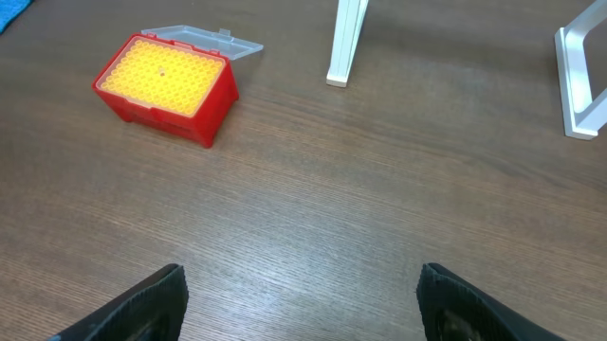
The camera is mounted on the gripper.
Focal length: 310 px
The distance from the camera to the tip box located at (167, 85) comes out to 12 inches.
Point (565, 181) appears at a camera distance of 13 inches.
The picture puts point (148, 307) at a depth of 3 inches.
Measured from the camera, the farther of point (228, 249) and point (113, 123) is point (113, 123).
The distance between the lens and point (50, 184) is 13 inches.
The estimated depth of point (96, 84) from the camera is 12 inches.
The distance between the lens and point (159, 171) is 13 inches.
